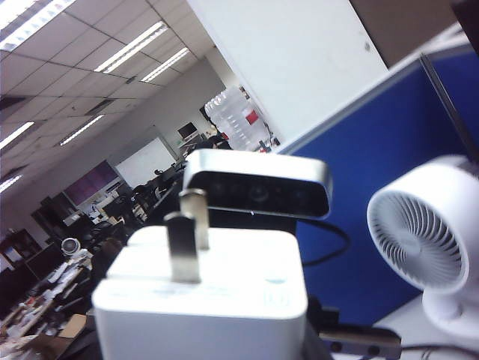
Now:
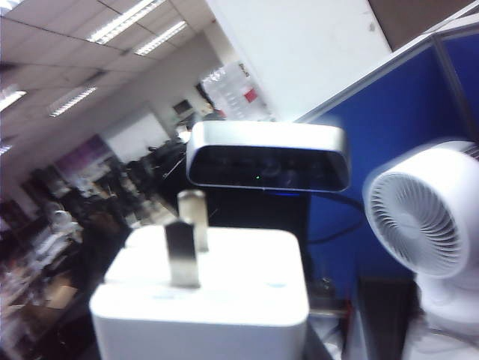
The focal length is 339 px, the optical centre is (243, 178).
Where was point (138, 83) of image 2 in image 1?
[143, 109]
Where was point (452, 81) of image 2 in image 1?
[443, 98]
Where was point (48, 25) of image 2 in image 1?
[55, 58]
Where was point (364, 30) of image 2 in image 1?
[360, 49]
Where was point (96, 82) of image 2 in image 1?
[103, 110]
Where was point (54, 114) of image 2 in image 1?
[61, 143]
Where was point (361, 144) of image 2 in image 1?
[359, 163]
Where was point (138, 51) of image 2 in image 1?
[142, 78]
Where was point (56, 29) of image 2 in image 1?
[63, 62]
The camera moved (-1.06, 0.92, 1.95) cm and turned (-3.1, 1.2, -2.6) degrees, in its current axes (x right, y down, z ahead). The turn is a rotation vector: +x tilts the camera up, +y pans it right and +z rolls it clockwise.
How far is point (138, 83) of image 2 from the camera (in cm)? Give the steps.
Match in image 1: (143, 109)
Lens distortion: small
Corrected for the turn = (143, 109) rotated by (3.1, -1.2, 2.6) degrees = (138, 84)
Shift in y = 84 − 83 = 1 px, too small to triangulate
Depth ≈ 544.9 cm
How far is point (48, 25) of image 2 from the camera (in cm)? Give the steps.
Match in image 1: (55, 58)
Lens distortion: small
Corrected for the turn = (55, 58) rotated by (3.1, -1.2, 2.6) degrees = (48, 26)
Shift in y = 26 − 25 = 1 px, too small to triangulate
Depth ≈ 366.9 cm
